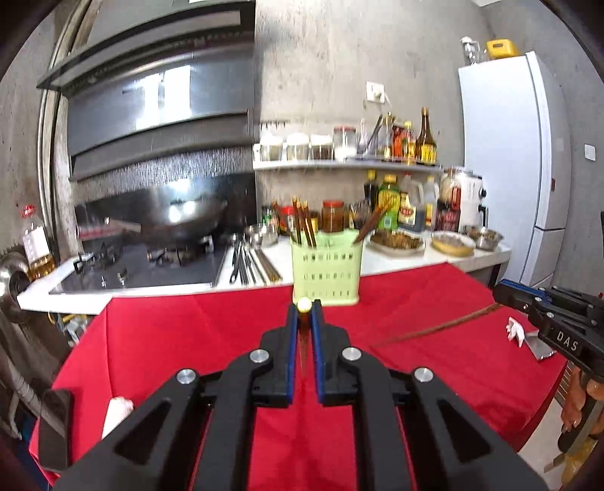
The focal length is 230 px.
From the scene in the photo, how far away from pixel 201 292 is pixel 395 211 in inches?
32.55

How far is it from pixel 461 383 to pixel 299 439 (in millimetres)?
248

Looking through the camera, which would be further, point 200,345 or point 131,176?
point 131,176

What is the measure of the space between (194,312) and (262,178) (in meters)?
0.605

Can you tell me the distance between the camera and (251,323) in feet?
1.390

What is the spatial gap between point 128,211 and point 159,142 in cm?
33.5

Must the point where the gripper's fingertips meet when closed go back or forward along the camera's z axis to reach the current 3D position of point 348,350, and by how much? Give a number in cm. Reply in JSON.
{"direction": "back", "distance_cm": 5.2}

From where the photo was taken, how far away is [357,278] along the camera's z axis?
46.2 cm

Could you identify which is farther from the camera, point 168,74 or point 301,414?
point 168,74

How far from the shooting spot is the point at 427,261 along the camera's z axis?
0.657 m

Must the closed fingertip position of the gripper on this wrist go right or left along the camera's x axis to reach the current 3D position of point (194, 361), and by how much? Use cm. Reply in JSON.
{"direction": "left", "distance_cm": 17.4}

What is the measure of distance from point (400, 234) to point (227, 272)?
628 millimetres

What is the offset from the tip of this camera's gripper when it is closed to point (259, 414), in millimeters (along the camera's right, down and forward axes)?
(-53, 171, 113)

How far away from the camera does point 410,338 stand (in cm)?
36.3

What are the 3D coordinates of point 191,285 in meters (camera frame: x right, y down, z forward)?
(-0.282, 0.079, 0.549)

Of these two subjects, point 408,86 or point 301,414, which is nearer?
point 301,414

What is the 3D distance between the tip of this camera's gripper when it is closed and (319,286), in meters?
0.338

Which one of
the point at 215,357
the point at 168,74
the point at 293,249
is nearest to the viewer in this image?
the point at 215,357

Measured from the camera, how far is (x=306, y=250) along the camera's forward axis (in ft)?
1.425

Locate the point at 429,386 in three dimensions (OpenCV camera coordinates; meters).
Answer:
(0.040, 0.041, 0.056)

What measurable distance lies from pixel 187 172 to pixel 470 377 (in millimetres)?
1043

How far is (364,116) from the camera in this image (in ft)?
2.756

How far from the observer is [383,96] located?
80.6 cm

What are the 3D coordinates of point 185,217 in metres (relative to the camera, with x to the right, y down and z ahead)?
(-0.431, -0.137, 0.785)

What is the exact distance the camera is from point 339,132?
2.528 feet

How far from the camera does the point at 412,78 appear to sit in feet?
2.570

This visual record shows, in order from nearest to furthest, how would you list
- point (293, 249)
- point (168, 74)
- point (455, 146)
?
1. point (293, 249)
2. point (168, 74)
3. point (455, 146)
